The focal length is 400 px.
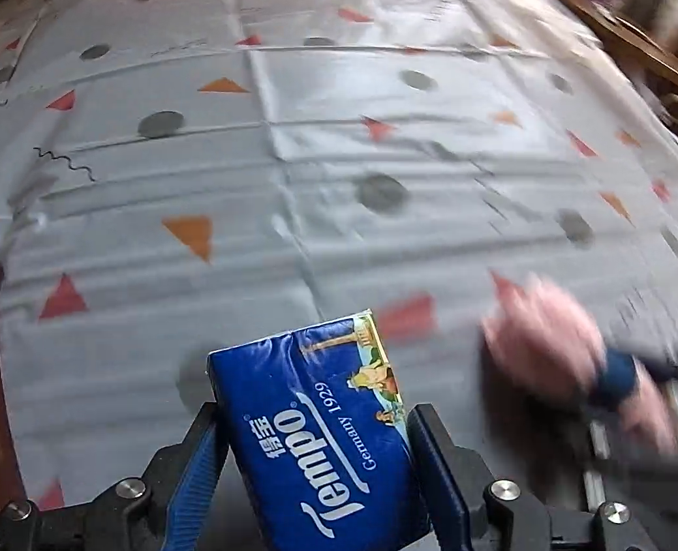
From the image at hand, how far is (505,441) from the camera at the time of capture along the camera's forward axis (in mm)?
161

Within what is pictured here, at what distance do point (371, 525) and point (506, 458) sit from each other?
10.2 cm

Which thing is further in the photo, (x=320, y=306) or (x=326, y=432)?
(x=320, y=306)

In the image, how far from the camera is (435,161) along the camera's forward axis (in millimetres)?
247

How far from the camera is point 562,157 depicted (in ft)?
0.925

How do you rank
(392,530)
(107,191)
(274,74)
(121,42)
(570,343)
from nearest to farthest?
(392,530)
(570,343)
(107,191)
(274,74)
(121,42)

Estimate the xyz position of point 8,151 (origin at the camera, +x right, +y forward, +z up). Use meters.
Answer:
(-0.229, 0.202, 0.094)

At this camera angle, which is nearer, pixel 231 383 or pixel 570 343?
pixel 231 383

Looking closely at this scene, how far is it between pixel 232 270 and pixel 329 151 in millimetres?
100

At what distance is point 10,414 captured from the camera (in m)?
0.124

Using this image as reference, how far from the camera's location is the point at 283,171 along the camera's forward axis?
22.0cm

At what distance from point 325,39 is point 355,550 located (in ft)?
1.205

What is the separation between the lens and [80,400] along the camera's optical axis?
136mm

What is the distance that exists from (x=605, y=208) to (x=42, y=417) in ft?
1.238

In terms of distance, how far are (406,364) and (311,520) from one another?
0.326ft

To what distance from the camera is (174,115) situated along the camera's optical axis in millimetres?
234

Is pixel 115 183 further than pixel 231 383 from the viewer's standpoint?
Yes

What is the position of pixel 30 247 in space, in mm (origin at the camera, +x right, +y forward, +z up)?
(-163, 168, 18)

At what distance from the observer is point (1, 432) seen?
0.359ft

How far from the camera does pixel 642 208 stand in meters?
0.277

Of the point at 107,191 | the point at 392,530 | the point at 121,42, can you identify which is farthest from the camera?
the point at 121,42

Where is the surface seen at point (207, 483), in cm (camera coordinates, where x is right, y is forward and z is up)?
(-3.1, 8.3, -5.0)

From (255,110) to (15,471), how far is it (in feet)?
0.802
